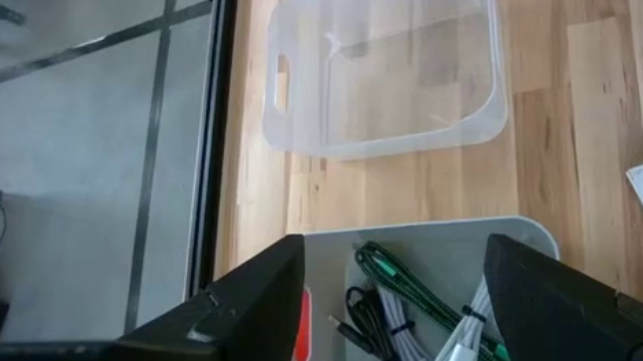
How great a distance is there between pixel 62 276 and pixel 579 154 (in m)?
2.566

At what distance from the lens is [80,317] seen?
2.197 m

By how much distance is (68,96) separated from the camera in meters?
2.652

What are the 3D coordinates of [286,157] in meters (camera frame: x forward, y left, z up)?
(0.471, 0.035, 0.024)

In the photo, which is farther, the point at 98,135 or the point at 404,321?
the point at 98,135

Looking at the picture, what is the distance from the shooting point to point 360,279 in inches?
15.06

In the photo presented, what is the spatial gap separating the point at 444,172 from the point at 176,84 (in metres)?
1.971

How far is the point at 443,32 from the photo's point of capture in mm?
398

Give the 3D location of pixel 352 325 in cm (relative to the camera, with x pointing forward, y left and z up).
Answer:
(38.1, -2.7, -12.5)

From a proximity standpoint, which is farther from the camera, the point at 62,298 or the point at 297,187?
the point at 62,298

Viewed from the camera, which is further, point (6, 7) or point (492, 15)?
point (6, 7)

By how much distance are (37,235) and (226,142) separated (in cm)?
249.0

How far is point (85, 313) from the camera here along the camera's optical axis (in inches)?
85.87

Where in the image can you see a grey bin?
(526, 235)

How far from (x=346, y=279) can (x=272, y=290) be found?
0.317 m

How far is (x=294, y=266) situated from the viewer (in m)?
0.094

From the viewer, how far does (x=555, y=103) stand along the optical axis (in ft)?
1.084

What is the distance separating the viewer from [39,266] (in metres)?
2.485
